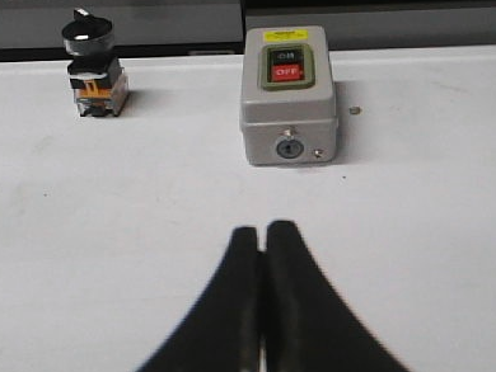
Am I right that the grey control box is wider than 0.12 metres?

No.

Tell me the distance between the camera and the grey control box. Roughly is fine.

Roughly 0.37 metres.

